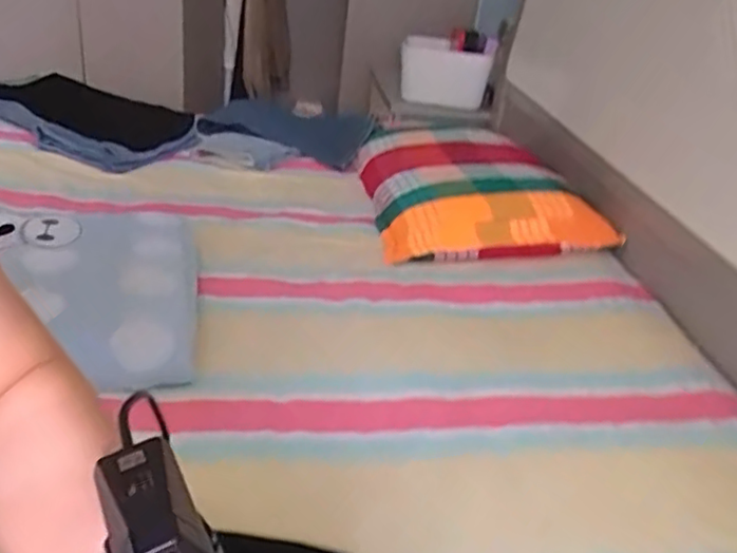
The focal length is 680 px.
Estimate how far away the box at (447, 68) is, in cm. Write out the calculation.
Endpoints: (401, 62), (493, 62)
True size ~ 24.2 cm
Apparent size = 493 - 401 = 92 px
Distance = focal length * true size / apparent size = 680 * 24.2 / 92 = 178.9 cm
